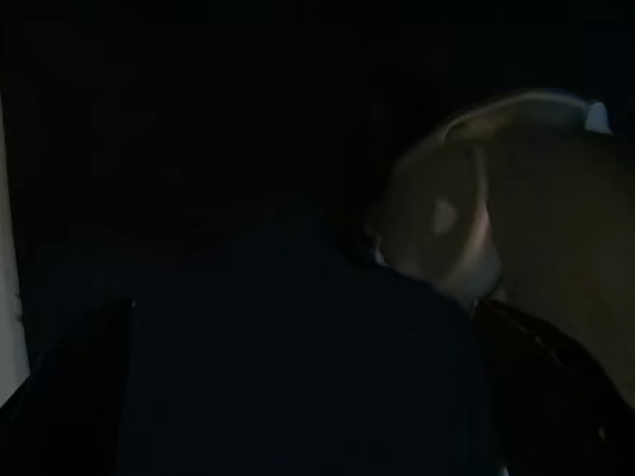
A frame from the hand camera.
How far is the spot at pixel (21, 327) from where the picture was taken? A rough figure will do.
Approximately 25 in
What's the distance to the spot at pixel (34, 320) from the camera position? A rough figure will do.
Approximately 25 in
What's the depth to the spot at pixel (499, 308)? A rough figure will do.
Approximately 4 in
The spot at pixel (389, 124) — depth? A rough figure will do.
Approximately 23 in
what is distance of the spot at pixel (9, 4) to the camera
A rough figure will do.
Approximately 21 in
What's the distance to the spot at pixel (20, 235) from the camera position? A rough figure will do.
Approximately 24 in
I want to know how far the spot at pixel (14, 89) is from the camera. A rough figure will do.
Approximately 22 in
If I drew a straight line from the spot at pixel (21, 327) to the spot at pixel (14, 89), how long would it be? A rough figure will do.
Approximately 11 in
